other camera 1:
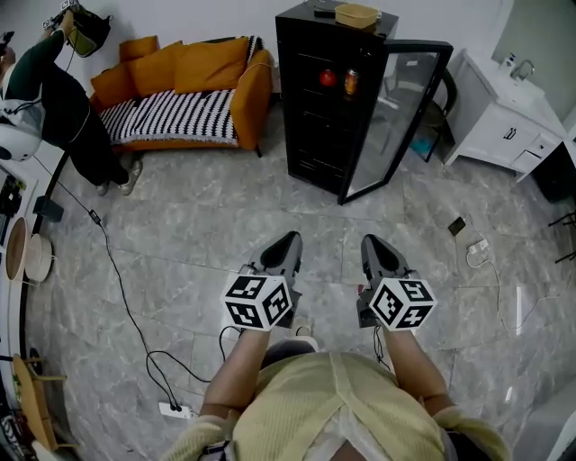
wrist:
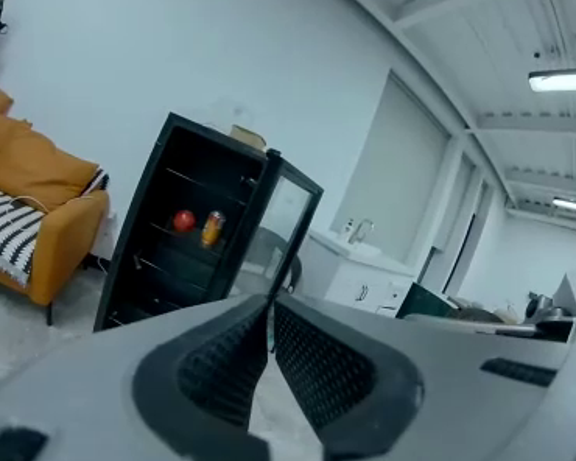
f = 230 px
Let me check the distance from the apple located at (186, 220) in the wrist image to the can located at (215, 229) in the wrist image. 11.3 centimeters.
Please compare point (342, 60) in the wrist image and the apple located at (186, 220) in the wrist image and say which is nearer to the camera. The apple located at (186, 220) in the wrist image.
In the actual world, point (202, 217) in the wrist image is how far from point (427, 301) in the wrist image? 227.9 centimeters.
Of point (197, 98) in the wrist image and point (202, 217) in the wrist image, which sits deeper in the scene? Point (197, 98) in the wrist image.
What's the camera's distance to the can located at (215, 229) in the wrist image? 82.7 centimeters.
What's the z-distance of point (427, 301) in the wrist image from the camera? 218.4 centimeters.
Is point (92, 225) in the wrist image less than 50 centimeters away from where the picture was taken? No.
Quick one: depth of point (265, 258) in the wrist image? 92.2 centimeters.
